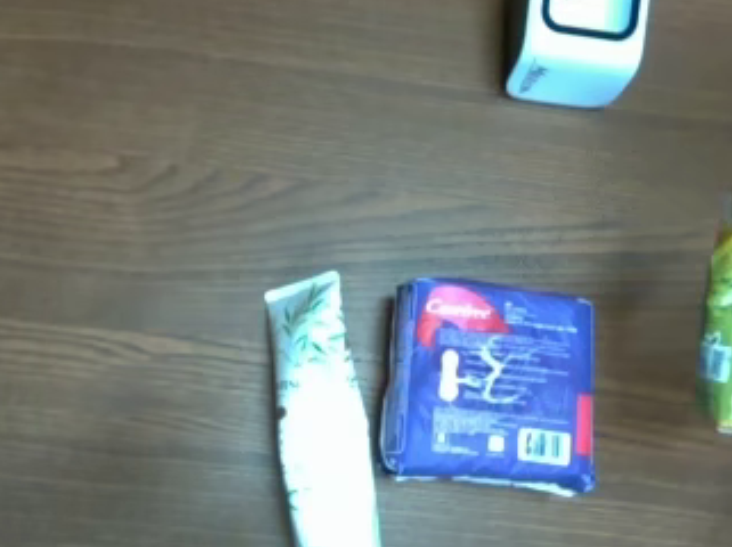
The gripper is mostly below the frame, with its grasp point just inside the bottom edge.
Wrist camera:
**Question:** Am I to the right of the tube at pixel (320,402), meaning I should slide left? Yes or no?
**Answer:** yes

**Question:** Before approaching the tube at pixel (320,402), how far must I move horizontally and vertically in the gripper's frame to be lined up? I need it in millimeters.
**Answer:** left by 20mm, down by 198mm

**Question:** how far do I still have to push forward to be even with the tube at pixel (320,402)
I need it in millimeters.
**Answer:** 295mm

